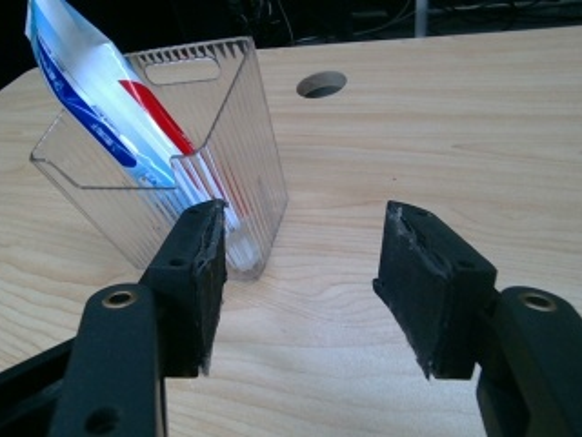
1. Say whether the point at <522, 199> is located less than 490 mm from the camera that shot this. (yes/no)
yes
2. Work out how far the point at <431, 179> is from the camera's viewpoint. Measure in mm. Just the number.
273
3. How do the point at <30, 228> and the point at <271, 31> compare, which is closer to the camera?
point at <30, 228>
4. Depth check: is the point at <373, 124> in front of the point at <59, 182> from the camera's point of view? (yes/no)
no
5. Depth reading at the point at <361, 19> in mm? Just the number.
1880
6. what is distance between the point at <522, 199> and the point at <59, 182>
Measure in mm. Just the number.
271
